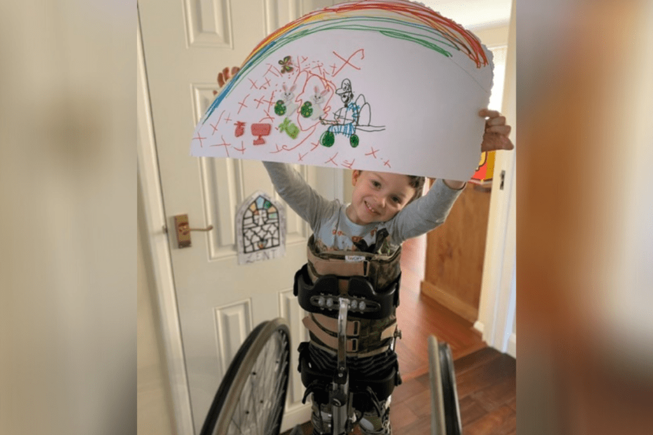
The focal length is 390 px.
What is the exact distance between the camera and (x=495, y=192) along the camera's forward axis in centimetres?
217

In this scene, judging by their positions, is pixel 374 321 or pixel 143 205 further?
pixel 143 205

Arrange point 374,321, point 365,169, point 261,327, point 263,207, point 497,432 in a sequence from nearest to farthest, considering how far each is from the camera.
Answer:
point 365,169 < point 374,321 < point 261,327 < point 263,207 < point 497,432

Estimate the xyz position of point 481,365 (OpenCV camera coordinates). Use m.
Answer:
(0.87, 0.83, 2.16)

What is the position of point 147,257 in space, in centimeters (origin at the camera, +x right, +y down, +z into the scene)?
(-59, 13, 127)

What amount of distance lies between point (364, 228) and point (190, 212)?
2.36ft

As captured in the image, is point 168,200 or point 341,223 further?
point 168,200

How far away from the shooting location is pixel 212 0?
3.86 feet

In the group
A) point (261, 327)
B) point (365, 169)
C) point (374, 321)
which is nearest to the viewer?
point (365, 169)

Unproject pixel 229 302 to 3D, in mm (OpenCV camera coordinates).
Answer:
(-364, 318, 1442)

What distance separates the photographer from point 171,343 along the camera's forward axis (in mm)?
1369

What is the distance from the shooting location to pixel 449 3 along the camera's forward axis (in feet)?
8.45

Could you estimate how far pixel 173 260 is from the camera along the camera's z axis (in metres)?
1.31

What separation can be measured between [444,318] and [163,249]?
6.72ft

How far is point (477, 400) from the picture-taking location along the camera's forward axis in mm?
1891

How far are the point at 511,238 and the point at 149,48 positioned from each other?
1.86 metres

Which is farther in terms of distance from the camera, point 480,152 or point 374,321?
point 374,321

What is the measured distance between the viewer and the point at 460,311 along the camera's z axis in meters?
2.71

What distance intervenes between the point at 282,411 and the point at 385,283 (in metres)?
0.90

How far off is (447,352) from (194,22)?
3.79 feet

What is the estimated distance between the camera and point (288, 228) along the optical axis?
1.48 meters

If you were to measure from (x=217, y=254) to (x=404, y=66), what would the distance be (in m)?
1.09

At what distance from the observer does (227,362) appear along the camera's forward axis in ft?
4.92
